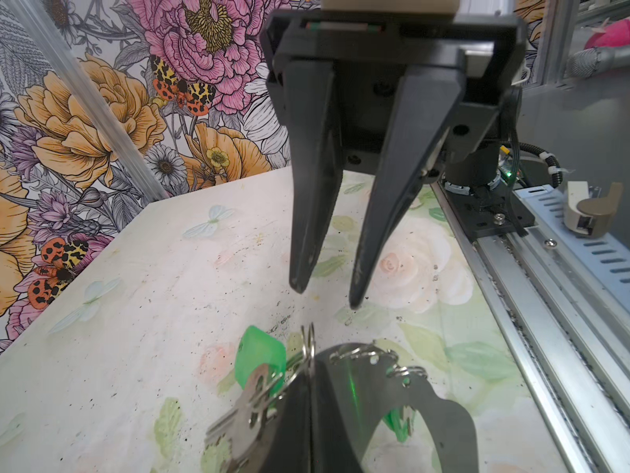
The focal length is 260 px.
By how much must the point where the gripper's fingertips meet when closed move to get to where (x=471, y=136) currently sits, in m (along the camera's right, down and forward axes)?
(0.072, -0.090, 0.022)

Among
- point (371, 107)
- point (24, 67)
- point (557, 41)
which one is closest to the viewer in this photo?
point (371, 107)

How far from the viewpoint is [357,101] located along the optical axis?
0.11m

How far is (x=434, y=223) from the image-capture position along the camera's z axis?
0.35 meters

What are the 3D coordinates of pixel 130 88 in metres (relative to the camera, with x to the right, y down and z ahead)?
(-0.460, -0.345, 0.643)

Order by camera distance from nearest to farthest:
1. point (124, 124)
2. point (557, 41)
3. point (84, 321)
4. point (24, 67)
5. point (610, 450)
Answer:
point (610, 450), point (84, 321), point (557, 41), point (24, 67), point (124, 124)

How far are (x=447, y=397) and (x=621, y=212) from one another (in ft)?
0.88

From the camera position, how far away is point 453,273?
28.9cm

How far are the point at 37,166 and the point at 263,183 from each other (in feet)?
1.53

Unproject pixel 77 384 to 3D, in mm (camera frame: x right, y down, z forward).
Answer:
(-297, 173, 332)

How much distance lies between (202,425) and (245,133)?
607 mm

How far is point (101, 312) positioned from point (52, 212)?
11.76 inches

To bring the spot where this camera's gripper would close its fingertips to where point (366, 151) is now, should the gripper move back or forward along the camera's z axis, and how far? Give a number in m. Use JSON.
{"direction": "forward", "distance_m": 0.035}

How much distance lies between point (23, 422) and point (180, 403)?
217 millimetres

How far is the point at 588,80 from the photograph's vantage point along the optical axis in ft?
1.63

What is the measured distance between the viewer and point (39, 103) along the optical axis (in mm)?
558

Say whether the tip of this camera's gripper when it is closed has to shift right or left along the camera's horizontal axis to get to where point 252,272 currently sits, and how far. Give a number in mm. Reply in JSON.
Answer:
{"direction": "left", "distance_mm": 90}

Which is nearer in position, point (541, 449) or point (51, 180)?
point (541, 449)

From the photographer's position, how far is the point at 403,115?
8.7 cm

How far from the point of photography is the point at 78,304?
18.46 inches

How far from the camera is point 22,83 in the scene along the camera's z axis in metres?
0.53

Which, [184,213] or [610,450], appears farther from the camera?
[184,213]

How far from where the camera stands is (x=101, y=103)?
2.175 feet

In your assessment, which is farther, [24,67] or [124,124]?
[124,124]

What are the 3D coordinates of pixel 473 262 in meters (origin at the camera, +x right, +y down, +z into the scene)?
(0.172, 0.026, 0.292)

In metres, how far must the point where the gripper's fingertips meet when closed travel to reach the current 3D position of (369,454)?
0.15

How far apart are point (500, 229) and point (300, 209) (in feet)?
0.99
